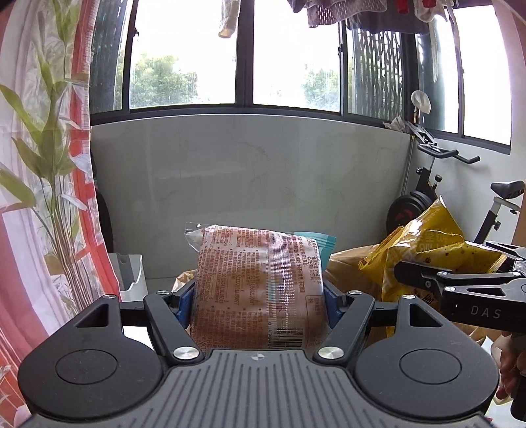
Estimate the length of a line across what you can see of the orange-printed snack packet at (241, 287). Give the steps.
Physical size ≈ 6.6 cm
Opposite edges: (194, 289), (322, 284)
Apparent size = √((322 - 194)² + (289 - 284)²) = 128 px
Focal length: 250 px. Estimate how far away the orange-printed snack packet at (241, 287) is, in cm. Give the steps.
Depth = focal length · physical size / apparent size = 250 · 6.6 / 128 = 12.9 cm
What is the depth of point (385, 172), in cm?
167.4
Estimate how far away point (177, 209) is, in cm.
136.1
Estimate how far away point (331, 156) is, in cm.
152.2
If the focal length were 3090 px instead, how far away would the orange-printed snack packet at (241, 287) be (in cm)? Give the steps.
Depth = focal length · physical size / apparent size = 3090 · 6.6 / 128 = 159.3 cm
